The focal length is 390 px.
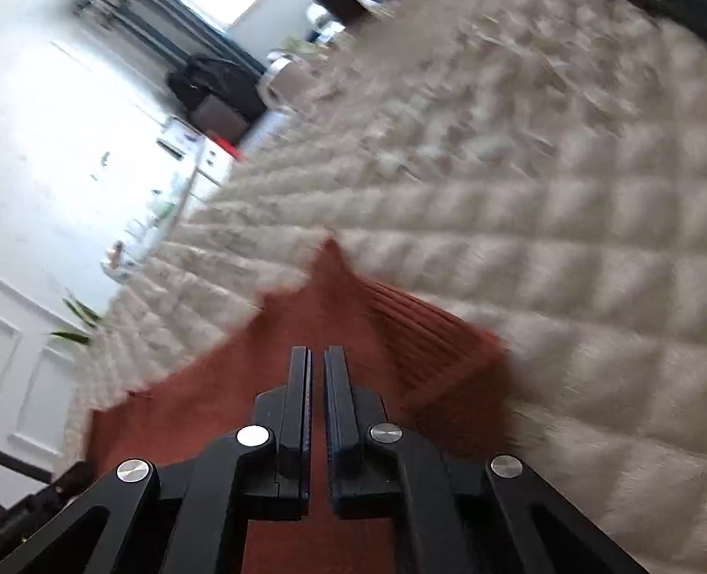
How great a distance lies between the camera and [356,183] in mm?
244

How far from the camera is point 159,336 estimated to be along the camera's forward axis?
1.153ft

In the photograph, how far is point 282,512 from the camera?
66mm

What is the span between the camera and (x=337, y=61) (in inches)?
16.17

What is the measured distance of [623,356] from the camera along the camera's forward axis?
9.6cm

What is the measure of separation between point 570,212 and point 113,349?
0.538 m

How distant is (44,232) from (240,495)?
220.2 cm

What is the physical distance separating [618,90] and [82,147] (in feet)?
9.442

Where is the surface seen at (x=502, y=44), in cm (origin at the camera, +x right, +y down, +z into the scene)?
(10.6, -16.1, 21.0)

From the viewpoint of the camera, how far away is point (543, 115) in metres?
0.161

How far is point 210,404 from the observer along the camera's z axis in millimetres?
212

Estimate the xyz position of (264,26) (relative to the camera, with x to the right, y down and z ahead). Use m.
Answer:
(-0.847, -2.655, 3.211)

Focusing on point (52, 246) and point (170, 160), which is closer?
point (52, 246)

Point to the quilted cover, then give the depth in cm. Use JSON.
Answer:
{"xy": [596, 249], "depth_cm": 11.8}

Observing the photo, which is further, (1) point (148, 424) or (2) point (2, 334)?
(2) point (2, 334)

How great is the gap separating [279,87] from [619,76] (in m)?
1.225

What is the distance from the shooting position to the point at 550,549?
0.171ft

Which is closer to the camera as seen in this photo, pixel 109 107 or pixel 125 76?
pixel 109 107
